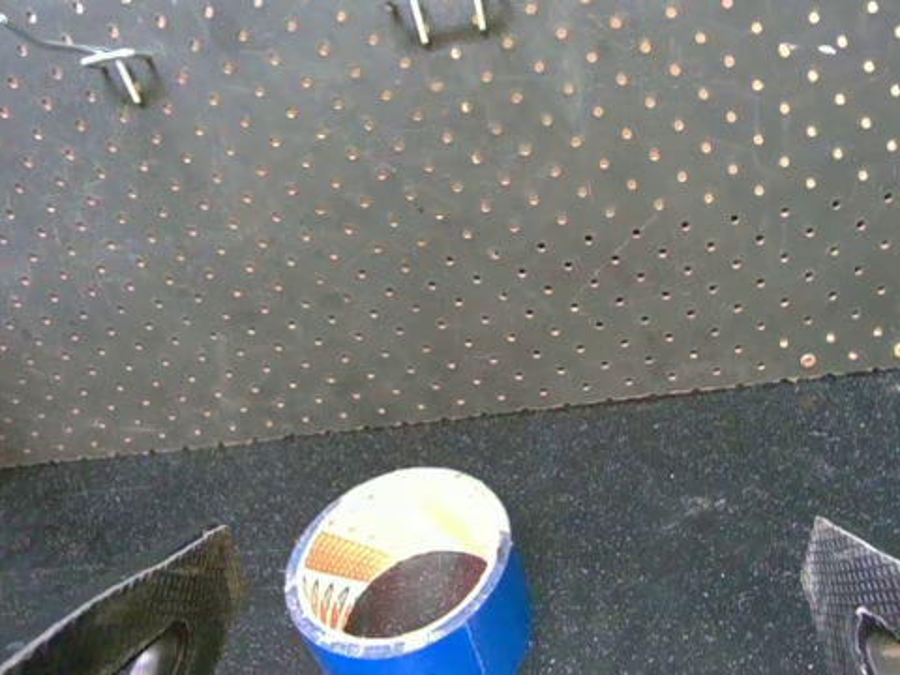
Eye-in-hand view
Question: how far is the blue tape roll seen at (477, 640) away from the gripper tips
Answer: Approximately 5.3 inches

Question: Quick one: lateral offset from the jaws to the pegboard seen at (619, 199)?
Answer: Right by 1.8 inches

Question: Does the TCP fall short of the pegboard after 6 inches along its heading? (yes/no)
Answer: Yes

